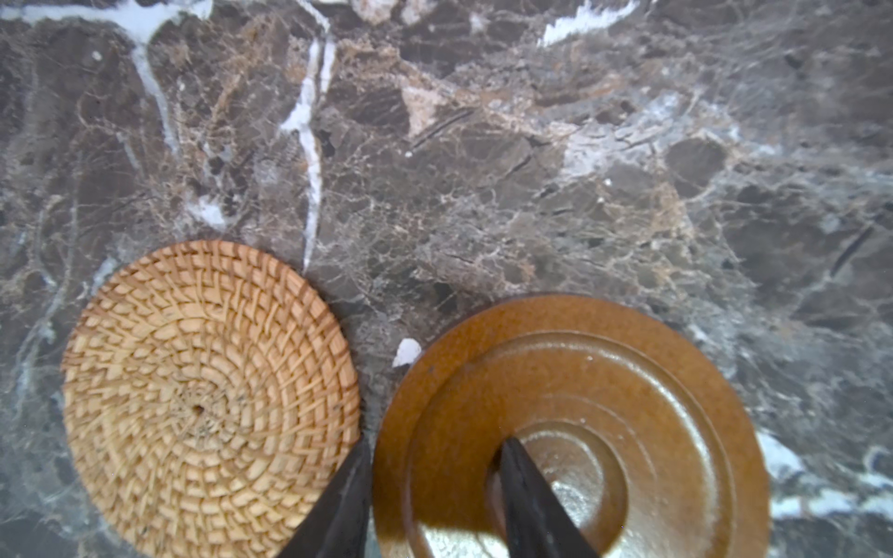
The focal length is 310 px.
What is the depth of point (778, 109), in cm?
9.1
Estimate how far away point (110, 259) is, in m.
0.11
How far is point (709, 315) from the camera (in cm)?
9.4
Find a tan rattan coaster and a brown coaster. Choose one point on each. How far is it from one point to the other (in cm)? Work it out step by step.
Tan rattan coaster: pixel (212, 394), depth ≈ 10.4 cm
Brown coaster: pixel (563, 370), depth ≈ 8.7 cm
Offset in the image plane ≈ 11.1 cm
Depth offset = 10.4 − 8.7 = 1.7 cm
Total distance = √(offset in the image plane² + depth offset²) = √(11.1² + 1.7²) = 11.2 cm
